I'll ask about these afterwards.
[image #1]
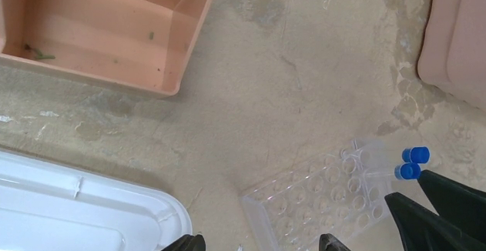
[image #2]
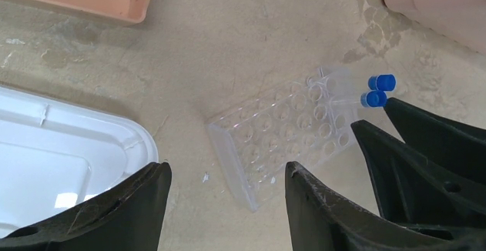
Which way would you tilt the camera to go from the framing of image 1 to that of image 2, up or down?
Down
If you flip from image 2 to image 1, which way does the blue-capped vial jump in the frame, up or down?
Down
